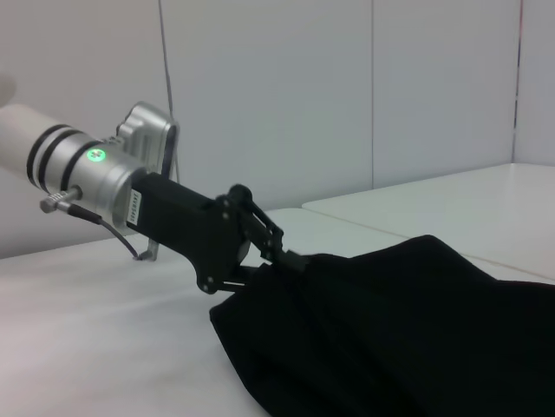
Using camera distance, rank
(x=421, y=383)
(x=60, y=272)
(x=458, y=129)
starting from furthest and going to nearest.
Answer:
(x=458, y=129)
(x=60, y=272)
(x=421, y=383)

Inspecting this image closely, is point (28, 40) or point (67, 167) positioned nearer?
point (67, 167)

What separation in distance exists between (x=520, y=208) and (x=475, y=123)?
381 millimetres

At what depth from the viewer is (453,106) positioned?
3.586 feet

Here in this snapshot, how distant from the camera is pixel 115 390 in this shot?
366 mm

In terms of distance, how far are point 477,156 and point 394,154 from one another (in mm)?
235

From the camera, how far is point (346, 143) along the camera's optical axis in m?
0.979

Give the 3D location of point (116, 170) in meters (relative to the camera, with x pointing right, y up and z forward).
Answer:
(-0.134, 0.031, 0.426)

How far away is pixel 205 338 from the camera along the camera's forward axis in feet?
1.428

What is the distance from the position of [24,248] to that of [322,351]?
0.506m

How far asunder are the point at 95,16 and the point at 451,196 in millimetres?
629

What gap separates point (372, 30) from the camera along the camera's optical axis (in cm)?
96.1

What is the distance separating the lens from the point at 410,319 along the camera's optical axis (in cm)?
43.3

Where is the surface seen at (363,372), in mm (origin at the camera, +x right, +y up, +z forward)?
(56, -112, 363)

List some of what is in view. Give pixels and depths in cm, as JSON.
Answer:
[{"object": "shirt", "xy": [408, 330], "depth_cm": 41.4}]

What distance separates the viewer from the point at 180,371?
0.386 meters

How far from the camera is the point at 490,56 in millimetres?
1117

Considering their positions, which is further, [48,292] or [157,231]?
[48,292]
